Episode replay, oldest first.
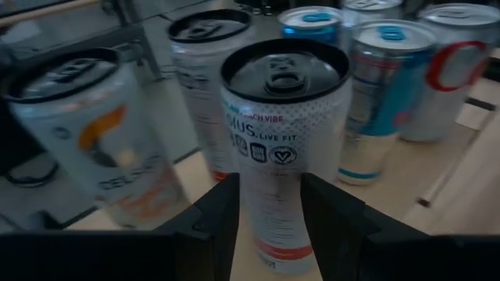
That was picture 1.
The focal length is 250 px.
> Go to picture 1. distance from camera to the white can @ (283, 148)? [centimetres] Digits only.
10.0
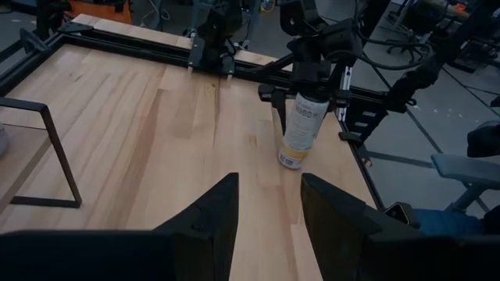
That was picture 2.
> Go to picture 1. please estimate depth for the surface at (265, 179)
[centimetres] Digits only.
11.4
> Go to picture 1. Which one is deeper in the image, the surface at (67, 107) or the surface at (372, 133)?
surface at (372, 133)
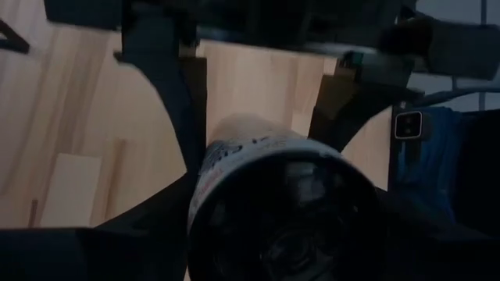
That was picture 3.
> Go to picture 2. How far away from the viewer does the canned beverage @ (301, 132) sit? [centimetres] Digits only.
47.0
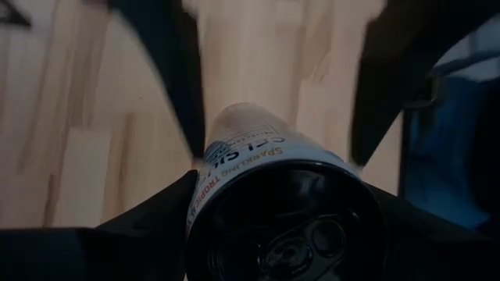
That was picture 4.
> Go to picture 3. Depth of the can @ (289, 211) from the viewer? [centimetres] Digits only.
6.8
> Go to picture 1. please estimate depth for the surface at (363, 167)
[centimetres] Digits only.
22.2
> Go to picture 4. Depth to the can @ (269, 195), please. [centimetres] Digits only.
6.8
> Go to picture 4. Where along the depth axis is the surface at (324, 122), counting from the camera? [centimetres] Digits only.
37.9
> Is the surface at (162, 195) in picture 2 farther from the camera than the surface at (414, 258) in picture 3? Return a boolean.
True
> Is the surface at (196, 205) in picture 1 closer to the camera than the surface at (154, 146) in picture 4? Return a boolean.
True
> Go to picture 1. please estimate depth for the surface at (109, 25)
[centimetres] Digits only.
214.6
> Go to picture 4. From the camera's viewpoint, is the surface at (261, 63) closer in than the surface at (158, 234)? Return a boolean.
False
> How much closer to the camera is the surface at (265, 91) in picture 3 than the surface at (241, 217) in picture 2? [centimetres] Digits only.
5.8
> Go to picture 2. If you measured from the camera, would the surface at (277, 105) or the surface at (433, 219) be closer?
surface at (277, 105)
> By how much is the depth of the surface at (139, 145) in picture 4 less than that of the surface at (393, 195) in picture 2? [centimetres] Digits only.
150.6
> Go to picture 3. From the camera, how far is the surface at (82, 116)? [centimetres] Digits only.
27.6
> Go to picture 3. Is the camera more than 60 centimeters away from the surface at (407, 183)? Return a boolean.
False
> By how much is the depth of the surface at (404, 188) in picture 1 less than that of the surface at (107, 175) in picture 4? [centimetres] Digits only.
5.1
